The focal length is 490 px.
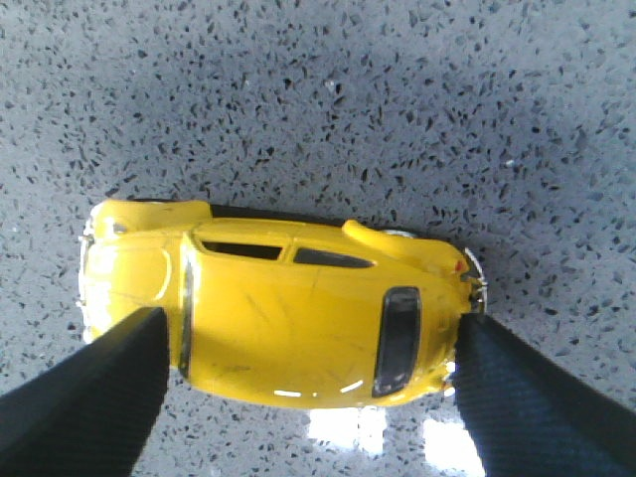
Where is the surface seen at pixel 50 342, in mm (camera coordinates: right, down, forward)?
(-85, 37, 159)

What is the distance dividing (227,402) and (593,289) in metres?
0.111

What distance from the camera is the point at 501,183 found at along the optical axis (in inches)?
5.20

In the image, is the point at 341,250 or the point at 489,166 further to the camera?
the point at 489,166

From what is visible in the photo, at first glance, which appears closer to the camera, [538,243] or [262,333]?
[262,333]

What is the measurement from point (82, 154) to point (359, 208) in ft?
0.277

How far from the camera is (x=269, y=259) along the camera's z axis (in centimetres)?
11.0

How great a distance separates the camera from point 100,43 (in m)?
0.142

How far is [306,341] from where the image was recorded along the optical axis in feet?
0.346

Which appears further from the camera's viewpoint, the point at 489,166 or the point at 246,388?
the point at 489,166

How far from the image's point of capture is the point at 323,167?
0.139 meters

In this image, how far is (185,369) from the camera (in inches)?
4.35

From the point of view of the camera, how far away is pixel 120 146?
146mm

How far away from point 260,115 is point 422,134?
4.5 cm

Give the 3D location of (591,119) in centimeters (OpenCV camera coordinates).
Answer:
(7.1, -2.8, 12.7)

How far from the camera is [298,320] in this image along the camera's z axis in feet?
0.345

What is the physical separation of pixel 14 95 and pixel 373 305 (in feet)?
0.410

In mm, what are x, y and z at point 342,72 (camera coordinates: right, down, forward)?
(8, -42, 134)

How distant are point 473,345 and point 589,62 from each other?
7.8cm

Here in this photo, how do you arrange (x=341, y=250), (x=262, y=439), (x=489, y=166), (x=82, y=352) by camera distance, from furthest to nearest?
(x=262, y=439) → (x=489, y=166) → (x=341, y=250) → (x=82, y=352)

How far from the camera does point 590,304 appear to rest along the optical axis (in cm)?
13.4

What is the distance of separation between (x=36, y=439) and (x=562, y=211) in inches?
4.97

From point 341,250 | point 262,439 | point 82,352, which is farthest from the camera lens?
point 262,439
